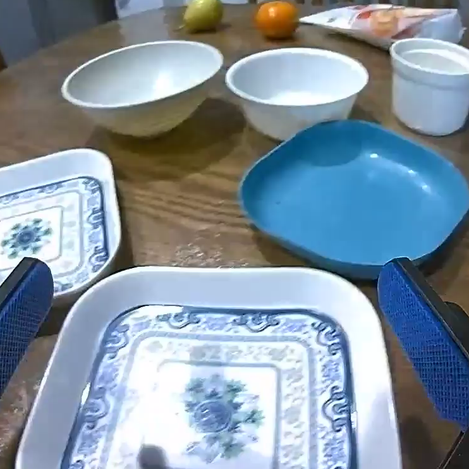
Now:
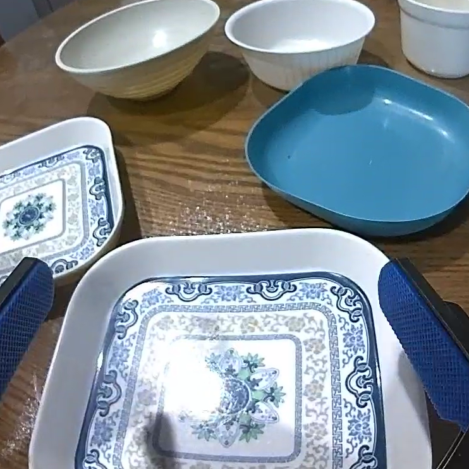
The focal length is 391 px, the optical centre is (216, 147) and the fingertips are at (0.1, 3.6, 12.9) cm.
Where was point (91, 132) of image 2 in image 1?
[91, 164]
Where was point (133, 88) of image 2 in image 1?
[134, 126]
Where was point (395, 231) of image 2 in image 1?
[373, 273]
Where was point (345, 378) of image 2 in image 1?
[322, 405]
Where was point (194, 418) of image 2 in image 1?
[179, 435]
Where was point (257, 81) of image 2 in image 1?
[252, 129]
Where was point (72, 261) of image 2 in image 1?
[67, 284]
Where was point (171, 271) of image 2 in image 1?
[162, 299]
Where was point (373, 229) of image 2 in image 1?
[353, 271]
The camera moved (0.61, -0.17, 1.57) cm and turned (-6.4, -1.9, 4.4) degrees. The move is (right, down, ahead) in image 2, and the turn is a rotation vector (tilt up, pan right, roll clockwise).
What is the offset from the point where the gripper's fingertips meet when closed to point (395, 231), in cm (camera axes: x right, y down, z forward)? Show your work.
Match in image 1: (373, 273)
Lens distortion: too large to triangulate
Estimated depth ≈ 16.2 cm
Right of the camera ≈ 8.1 cm
Down from the camera ≈ 3.8 cm
Offset = (right, down, depth) - fingertips = (8.1, 3.8, 16.2) - (0.1, 3.6, 12.9) = (8.0, 0.2, 3.3) cm
Between the fingers? no
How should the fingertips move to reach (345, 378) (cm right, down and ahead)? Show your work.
Match in image 1: (322, 405)
Lens distortion: too large to triangulate
Estimated depth ≈ 13.1 cm
Right of the camera ≈ 5.2 cm
Down from the camera ≈ 9.3 cm
Offset = (right, down, depth) - fingertips = (5.2, 9.3, 13.1) - (0.1, 3.6, 12.9) = (5.1, 5.7, 0.2) cm
Between the fingers? no
